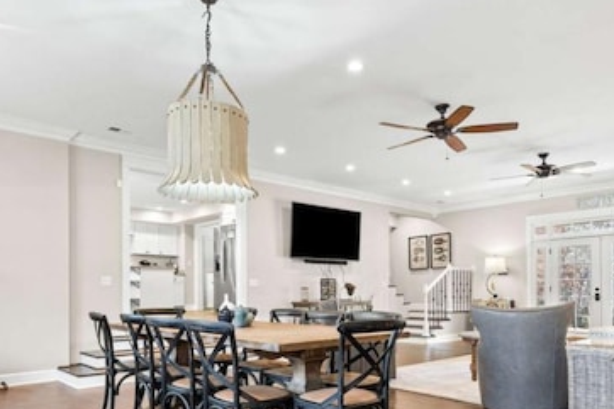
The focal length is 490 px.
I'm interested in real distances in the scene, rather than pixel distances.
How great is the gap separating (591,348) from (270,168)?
5646 mm

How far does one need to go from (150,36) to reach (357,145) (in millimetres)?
3328

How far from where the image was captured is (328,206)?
29.5ft

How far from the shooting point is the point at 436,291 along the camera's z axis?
33.8ft

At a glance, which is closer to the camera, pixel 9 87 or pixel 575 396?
pixel 575 396

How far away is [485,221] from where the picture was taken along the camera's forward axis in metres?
10.2

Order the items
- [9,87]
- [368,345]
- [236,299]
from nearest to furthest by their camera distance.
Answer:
[368,345]
[9,87]
[236,299]

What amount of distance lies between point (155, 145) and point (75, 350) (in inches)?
108

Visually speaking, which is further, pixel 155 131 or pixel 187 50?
pixel 155 131

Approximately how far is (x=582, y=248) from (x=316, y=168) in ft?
16.8

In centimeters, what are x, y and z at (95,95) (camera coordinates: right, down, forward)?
(-203, -101, 497)

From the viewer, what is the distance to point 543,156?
22.1ft

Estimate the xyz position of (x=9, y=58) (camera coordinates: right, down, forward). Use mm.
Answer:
(-2384, -1141, 4199)

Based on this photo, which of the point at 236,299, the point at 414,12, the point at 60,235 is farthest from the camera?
the point at 236,299

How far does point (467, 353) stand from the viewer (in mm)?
7392

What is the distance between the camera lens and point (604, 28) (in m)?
3.64

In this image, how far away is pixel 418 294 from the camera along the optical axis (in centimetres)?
1139

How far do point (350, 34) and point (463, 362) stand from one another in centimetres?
470

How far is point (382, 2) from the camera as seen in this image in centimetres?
334

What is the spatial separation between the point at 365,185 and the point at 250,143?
3.20m

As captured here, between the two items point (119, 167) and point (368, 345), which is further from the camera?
point (119, 167)

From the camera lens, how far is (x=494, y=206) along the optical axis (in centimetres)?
1010

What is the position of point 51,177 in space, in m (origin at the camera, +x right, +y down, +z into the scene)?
(-2.95, -0.28, 5.87)
